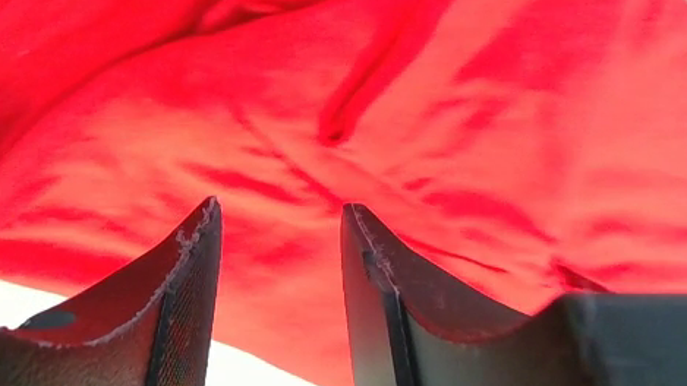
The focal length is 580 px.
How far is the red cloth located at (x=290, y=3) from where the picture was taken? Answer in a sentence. The depth of the red cloth is 16.6 cm.
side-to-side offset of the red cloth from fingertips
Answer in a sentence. For the fingers to line up with the red cloth, the hand should shift 0.2 cm right.
